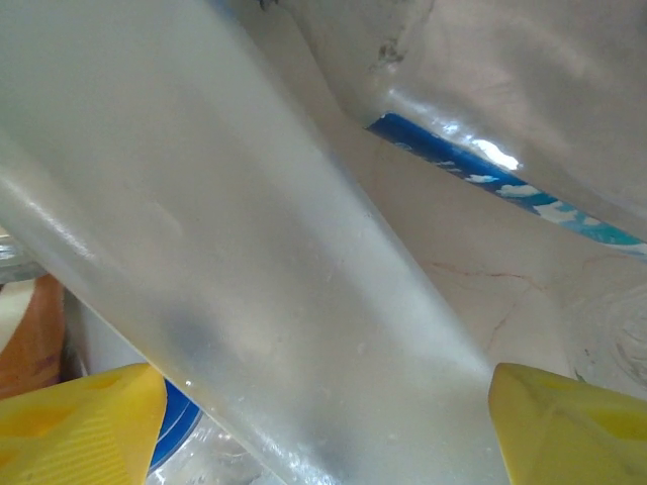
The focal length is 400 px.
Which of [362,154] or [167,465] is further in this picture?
[167,465]

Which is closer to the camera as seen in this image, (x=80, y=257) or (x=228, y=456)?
(x=80, y=257)

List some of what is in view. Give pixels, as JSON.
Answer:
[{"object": "clear frosted bottle", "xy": [254, 254]}]

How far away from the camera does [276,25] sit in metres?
0.111

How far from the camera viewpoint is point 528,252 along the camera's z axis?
13.7cm

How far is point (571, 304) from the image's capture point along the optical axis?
0.472 feet

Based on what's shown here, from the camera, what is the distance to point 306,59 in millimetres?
114

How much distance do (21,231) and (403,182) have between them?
0.327 ft

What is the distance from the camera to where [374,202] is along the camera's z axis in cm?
12.8

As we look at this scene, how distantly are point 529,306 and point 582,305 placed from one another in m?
0.020

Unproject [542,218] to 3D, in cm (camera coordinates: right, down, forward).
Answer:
(7.4, -0.8, 13.3)

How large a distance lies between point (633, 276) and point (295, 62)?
0.138 meters

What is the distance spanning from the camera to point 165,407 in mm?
96

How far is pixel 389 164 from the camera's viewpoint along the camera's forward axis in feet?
0.409

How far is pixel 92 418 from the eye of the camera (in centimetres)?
6.7

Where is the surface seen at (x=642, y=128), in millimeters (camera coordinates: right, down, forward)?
(101, -36, 123)
